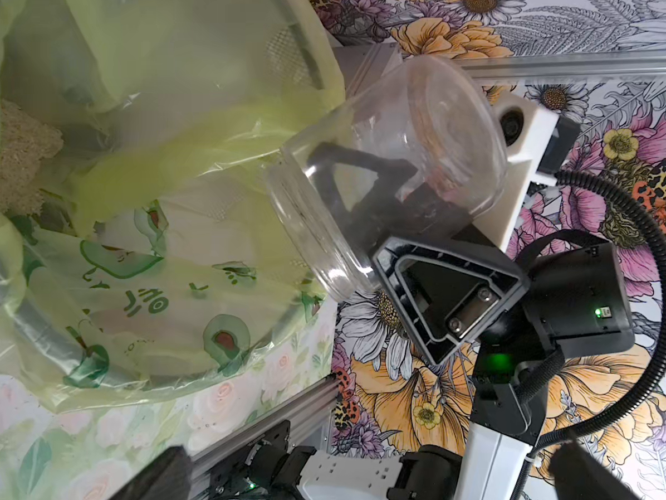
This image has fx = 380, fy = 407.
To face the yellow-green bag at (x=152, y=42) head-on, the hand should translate 13 cm to the left and 9 cm up.
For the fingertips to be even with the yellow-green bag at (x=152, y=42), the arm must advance 19 cm.
